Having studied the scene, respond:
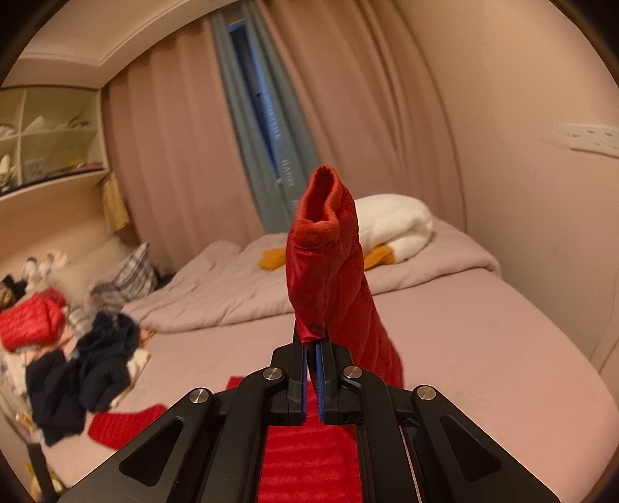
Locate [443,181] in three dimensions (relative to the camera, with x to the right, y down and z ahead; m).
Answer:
(0.836, -0.530, 1.248)

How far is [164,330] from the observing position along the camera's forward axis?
0.865 m

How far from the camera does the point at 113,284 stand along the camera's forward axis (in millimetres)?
949

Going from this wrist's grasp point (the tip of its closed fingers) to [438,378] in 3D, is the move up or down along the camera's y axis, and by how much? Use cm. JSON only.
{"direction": "down", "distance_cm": 18.6}

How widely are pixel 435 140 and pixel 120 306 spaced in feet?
6.532

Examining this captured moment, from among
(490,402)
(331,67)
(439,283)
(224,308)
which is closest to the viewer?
(490,402)

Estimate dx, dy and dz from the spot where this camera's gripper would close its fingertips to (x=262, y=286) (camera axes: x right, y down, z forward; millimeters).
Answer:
(-176, 41, 765)

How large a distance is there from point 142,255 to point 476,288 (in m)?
1.663

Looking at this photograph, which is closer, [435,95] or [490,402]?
[490,402]

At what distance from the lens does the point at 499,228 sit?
0.957 m

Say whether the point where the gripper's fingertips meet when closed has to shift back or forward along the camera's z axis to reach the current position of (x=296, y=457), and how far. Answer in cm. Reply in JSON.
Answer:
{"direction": "forward", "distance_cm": 16.8}

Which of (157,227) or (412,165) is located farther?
(157,227)

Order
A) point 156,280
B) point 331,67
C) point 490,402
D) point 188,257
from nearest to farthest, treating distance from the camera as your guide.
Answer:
point 490,402, point 331,67, point 156,280, point 188,257

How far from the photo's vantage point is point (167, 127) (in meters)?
1.185

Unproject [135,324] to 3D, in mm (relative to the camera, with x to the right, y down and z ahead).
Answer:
(-774, 257, 837)

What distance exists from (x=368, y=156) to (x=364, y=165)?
6.1 centimetres

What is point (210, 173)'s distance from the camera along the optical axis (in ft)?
4.358

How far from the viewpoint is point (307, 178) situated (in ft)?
4.334

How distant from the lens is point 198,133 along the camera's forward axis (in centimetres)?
121.7

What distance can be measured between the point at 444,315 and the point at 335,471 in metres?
0.467

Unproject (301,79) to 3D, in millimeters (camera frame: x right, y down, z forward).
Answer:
(-42, -1067, 1057)

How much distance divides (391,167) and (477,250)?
790mm

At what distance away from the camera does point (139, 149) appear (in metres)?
1.233

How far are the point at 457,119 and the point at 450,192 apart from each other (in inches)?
18.62

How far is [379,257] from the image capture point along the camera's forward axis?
78.8 centimetres

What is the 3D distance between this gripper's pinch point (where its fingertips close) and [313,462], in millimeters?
310

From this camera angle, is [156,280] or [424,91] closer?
[424,91]
